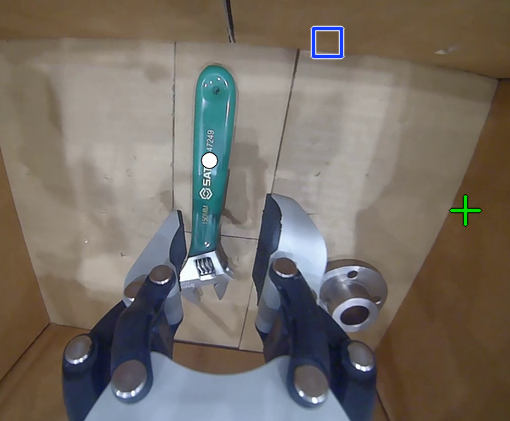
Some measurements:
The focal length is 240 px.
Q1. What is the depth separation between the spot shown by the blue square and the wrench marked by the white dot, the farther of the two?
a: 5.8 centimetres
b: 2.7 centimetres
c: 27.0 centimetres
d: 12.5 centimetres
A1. b

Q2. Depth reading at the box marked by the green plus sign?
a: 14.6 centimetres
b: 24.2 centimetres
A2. a

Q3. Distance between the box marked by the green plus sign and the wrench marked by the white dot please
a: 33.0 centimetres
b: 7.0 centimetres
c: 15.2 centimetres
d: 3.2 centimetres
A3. c

